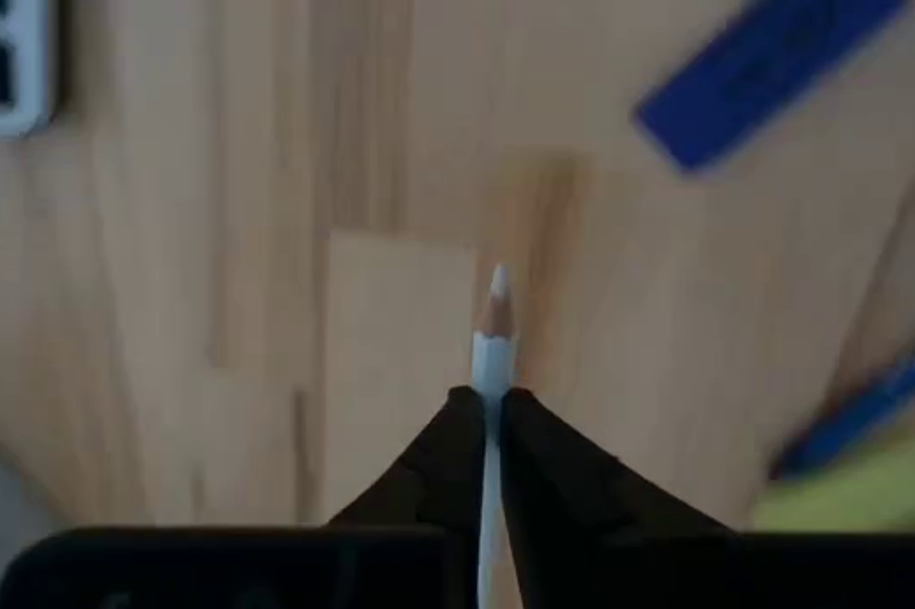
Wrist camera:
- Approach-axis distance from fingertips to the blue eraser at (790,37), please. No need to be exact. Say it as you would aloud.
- thirty-one millimetres
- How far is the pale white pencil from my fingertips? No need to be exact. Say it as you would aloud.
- ten millimetres
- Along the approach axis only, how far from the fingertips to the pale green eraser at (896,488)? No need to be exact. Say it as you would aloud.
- twenty-seven millimetres
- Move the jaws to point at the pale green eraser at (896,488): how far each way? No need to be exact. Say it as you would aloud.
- right: one hundred six millimetres / down: thirty-five millimetres
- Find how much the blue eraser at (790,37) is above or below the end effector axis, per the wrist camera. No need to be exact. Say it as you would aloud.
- up: seventy millimetres
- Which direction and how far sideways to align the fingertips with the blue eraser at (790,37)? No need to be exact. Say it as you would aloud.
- right: fifty-nine millimetres
